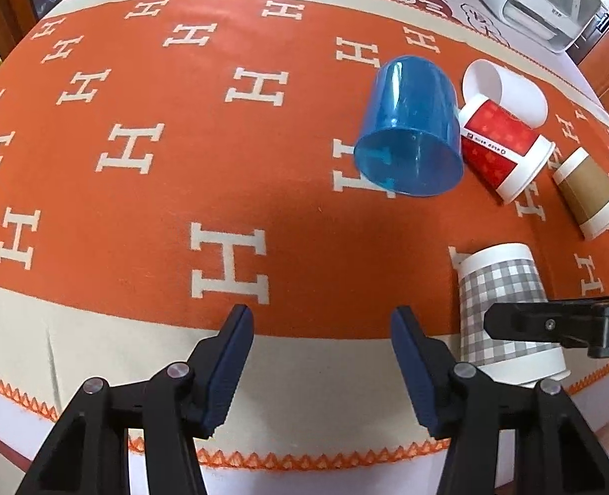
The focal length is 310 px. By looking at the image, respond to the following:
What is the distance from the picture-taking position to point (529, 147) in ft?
0.586

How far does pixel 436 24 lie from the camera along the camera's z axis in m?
0.339

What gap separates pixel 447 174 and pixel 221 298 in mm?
166

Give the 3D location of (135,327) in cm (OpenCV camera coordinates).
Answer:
(-10.2, 4.9, 16.0)

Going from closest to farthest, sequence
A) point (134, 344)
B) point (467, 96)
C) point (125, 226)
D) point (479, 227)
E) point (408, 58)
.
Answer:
1. point (134, 344)
2. point (125, 226)
3. point (408, 58)
4. point (479, 227)
5. point (467, 96)

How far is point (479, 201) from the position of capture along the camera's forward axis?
230 millimetres

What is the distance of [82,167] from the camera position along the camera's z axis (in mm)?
185

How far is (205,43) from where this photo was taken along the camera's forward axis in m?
0.245

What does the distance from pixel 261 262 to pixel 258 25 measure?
26.3cm

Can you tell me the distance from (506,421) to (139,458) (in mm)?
189

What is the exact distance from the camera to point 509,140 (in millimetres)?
187

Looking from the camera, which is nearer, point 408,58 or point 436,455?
point 436,455

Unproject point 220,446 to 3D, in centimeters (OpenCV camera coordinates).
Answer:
(-5.0, 11.6, 14.5)

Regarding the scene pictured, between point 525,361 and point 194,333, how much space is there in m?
0.184

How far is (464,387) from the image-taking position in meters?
0.069

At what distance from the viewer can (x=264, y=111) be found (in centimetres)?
22.4

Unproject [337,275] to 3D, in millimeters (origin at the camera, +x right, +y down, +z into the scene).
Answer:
(20, 18, 190)

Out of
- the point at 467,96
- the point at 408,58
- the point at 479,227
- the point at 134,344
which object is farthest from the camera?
the point at 467,96

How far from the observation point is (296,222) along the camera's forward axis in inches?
7.78

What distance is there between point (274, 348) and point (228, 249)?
6.5 cm

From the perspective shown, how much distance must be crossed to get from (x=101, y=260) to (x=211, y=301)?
0.080 meters

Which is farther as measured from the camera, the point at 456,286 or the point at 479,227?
the point at 479,227

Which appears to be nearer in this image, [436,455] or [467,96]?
[436,455]
